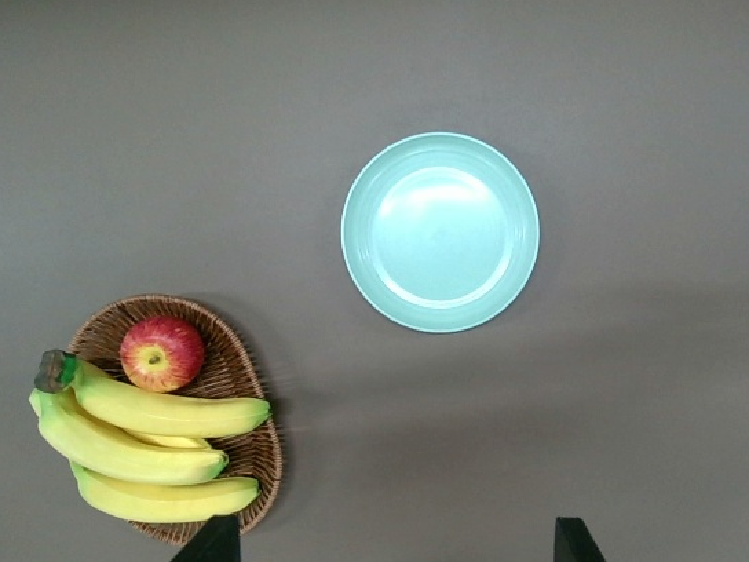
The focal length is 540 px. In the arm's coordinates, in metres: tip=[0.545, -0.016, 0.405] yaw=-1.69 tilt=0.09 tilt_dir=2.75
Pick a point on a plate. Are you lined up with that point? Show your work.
Plate: pixel (438, 214)
Spot straight below the gripper: (431, 320)
Error right in the image ≈ 0.008 m
Error up in the image ≈ 0.109 m
Image right, in the arm's axes = (cos(yaw), sin(yaw)) = (cos(-1.69), sin(-1.69)) = (-0.119, -0.993)
Image up, in the arm's axes = (-sin(yaw), cos(yaw)) = (0.993, -0.119)
Move = error right · image right + error up · image up = 0.008 · (-0.119, -0.993) + 0.109 · (0.993, -0.119) = (0.107, -0.021) m
Target = tip + move = (0.545, -0.016) + (0.107, -0.021) = (0.652, -0.037) m
Distance to move = √(0.107² + (-0.021)²) = 0.109 m
Lined up (within 0.02 m)? 0.109 ≥ 0.02, so no
